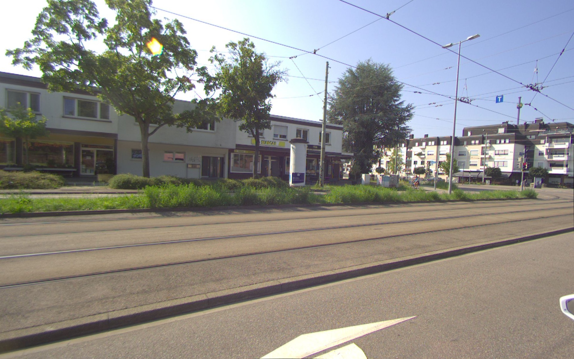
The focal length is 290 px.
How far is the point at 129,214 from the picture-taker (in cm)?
845

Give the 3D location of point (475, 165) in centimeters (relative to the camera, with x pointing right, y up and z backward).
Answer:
(5018, 417, -7939)

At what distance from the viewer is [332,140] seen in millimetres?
35808

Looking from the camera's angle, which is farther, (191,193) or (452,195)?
(452,195)

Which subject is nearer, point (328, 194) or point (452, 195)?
point (328, 194)

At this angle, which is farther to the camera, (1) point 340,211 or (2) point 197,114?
(2) point 197,114

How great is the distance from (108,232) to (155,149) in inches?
890

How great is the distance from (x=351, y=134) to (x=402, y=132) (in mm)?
7504

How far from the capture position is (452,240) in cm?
696

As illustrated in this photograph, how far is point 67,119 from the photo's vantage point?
72.0ft

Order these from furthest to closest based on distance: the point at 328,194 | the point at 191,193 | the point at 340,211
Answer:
the point at 328,194, the point at 340,211, the point at 191,193

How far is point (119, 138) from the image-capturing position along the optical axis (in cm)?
2540

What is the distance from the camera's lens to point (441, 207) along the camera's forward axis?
14.2 metres

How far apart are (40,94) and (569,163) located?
313 feet

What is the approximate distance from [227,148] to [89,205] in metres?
22.5

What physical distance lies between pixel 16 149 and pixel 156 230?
23.5 meters

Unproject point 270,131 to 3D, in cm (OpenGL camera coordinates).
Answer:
(-196, 510, -3113)

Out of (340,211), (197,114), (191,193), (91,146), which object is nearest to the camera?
(191,193)

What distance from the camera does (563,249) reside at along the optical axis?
6.75 m

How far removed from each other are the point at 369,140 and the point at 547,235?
133 ft

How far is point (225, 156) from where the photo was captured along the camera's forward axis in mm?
30580

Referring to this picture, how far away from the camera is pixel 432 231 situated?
8.00 meters

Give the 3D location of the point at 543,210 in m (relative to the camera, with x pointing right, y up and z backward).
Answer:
(12.41, -1.36, -14.34)
